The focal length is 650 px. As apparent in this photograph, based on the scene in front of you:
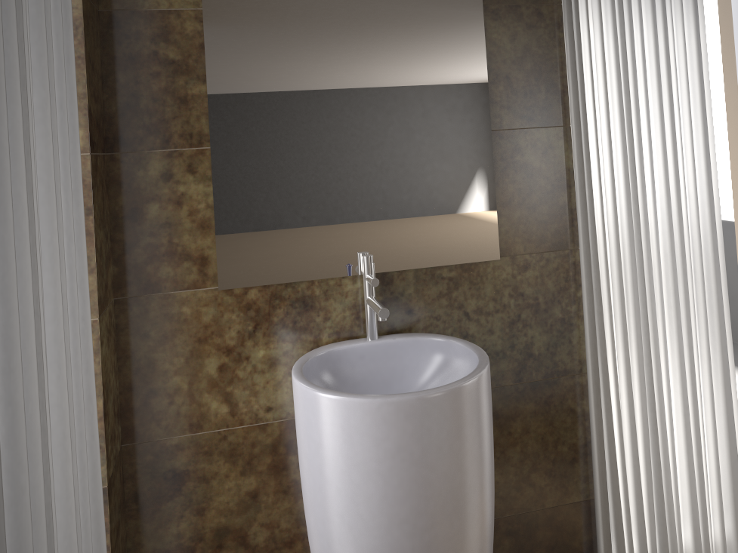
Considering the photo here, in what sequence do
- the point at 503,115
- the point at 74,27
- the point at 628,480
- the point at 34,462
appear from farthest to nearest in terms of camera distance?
the point at 628,480 → the point at 503,115 → the point at 74,27 → the point at 34,462

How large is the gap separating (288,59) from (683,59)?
3.86 feet

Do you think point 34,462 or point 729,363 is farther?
point 729,363

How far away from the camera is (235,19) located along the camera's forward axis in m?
1.58

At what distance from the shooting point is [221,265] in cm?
169

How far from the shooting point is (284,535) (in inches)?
73.3

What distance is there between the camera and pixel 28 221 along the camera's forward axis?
0.76m

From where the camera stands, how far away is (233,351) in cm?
175

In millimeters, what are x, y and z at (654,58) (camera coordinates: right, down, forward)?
(844, -631, 1831)

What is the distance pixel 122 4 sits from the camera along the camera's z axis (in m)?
1.53

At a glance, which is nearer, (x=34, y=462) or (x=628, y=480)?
(x=34, y=462)

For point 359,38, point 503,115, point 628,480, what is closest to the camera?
point 359,38

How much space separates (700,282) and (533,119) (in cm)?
70

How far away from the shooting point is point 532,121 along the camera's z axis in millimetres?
1819

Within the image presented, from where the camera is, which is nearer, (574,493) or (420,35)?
(420,35)

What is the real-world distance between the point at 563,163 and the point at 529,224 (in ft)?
0.67

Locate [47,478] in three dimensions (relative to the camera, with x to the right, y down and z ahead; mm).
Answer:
(-385, 236, 860)

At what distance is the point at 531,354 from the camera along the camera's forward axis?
1937 mm

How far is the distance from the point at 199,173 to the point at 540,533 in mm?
1378

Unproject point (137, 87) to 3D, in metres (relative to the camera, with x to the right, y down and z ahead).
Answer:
(-0.58, -0.46, 1.57)

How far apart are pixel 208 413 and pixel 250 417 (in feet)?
0.35

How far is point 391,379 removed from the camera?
1.77m

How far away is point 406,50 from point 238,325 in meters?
0.85
